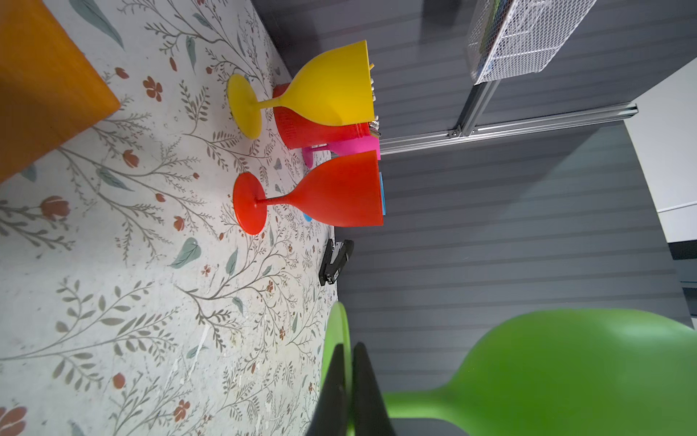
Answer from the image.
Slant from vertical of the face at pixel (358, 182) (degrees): 7
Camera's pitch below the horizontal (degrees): 9
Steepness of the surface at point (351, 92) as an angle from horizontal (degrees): 87
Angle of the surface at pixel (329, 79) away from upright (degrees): 10
